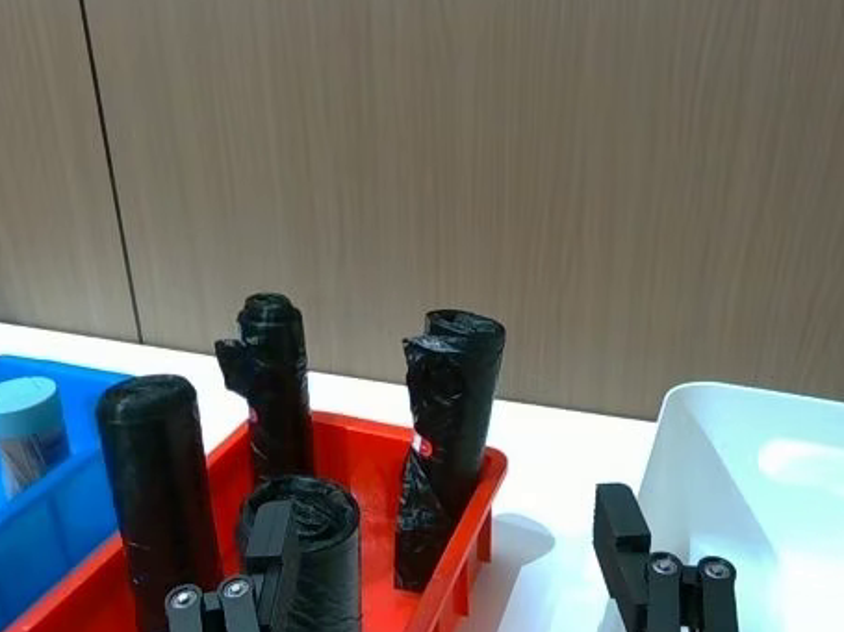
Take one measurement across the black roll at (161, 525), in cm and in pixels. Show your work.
Actual size ≈ 4.2 cm
Opposite edges: (121, 532), (212, 518)
Apparent size = √((212 − 121)² + (532 − 518)²) = 92 px
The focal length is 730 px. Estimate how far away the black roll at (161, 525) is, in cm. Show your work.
Distance from the camera = focal length × actual size ÷ apparent size = 730 × 4.2 ÷ 92 = 33.3 cm
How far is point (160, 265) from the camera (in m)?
0.711
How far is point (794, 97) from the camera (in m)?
0.497
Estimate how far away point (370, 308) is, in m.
0.659
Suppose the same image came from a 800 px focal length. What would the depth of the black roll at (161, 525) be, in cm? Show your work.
Distance from the camera = focal length × actual size ÷ apparent size = 800 × 4.2 ÷ 92 = 36.5 cm
